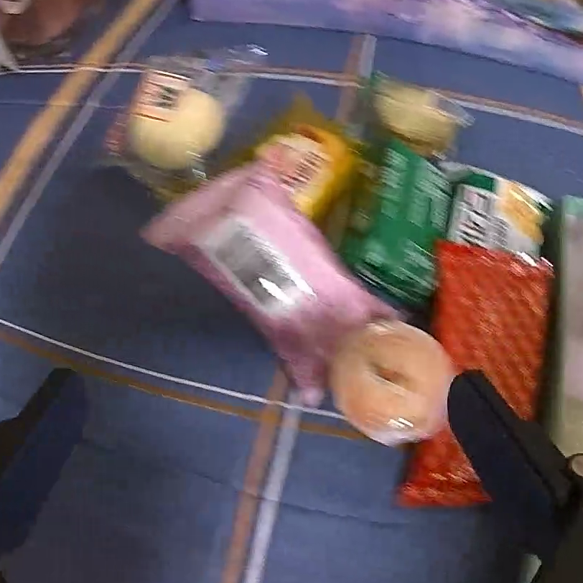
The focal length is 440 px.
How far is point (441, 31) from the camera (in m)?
0.307
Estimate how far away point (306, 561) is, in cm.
15.5
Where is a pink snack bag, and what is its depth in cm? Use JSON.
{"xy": [236, 230], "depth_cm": 17.1}
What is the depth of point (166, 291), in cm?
22.9
